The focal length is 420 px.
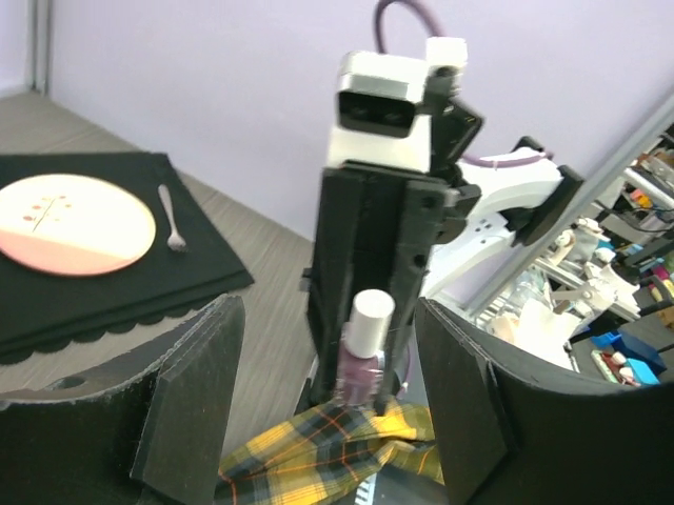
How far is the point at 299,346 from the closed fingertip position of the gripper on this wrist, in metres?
0.501

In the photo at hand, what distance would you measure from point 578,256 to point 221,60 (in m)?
1.191

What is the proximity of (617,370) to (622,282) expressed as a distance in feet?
6.093

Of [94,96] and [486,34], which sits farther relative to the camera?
[94,96]

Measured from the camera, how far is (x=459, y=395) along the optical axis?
0.320ft

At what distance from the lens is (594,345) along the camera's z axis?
2.815 m

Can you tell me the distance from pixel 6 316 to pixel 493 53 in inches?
29.21

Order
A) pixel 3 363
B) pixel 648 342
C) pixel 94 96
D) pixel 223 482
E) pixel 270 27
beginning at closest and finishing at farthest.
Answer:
pixel 223 482, pixel 3 363, pixel 270 27, pixel 94 96, pixel 648 342

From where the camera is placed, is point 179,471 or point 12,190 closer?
point 179,471

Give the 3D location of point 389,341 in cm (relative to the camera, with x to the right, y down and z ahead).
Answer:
(2.6, 4.4, 21.0)

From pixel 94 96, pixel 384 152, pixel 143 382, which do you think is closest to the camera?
pixel 143 382

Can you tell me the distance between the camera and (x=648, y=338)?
10.510 ft

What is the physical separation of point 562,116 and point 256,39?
52.3 cm

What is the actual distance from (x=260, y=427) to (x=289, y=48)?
1.951ft

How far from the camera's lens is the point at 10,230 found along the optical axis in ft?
1.753

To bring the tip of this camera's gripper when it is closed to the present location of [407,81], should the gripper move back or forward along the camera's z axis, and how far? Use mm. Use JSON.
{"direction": "forward", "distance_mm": 48}

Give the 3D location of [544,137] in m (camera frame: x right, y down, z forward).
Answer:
(0.343, -0.195, 0.679)

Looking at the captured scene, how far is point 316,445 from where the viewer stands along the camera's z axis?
1.510ft

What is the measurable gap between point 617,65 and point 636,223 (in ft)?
1.256

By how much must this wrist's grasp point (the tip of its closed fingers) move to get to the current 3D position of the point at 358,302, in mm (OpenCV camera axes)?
(12, 2, 24)

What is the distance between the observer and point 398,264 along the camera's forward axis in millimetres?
223

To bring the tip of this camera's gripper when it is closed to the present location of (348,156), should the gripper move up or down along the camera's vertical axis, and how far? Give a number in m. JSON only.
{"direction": "up", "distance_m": 0.076}

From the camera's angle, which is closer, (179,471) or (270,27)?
(179,471)

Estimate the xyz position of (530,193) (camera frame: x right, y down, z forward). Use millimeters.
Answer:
(221, -71, 472)

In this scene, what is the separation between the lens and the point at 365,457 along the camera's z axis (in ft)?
1.592

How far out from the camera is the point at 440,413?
11.5cm

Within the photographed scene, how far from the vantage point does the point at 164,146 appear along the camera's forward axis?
0.843 m
